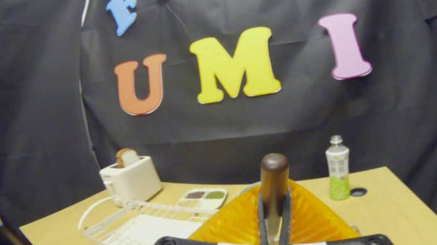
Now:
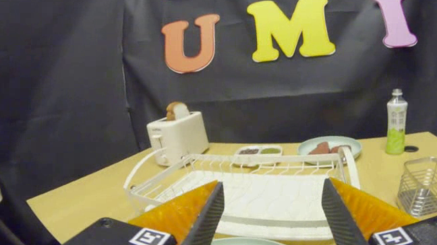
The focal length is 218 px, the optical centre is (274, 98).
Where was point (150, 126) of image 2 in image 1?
[102, 172]
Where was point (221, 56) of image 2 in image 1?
[169, 97]
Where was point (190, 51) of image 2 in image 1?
[141, 93]
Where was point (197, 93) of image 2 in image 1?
[150, 135]
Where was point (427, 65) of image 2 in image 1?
[385, 93]
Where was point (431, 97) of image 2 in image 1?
[390, 128]
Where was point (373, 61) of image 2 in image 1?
[322, 96]
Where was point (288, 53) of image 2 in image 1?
[233, 93]
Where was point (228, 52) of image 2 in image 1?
[175, 94]
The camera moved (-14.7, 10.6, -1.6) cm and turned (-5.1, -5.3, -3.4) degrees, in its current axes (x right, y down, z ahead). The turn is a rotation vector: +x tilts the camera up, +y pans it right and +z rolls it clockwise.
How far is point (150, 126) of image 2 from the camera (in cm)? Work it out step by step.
In image 1: (102, 172)
Lens distortion: too large to triangulate
Estimated depth ≈ 57.8 cm
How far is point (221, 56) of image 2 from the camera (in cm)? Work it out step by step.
In image 1: (169, 97)
Lens distortion: too large to triangulate
Estimated depth ≈ 93.5 cm
